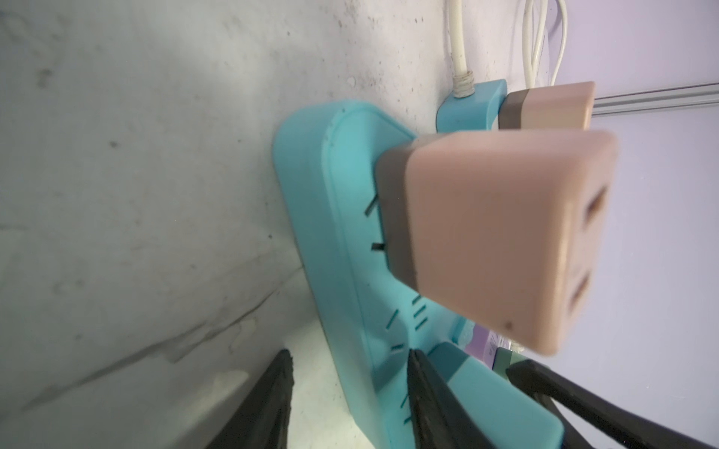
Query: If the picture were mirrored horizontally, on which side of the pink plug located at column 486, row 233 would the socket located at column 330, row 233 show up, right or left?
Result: Right.
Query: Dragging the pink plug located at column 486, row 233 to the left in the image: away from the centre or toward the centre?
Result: Toward the centre.
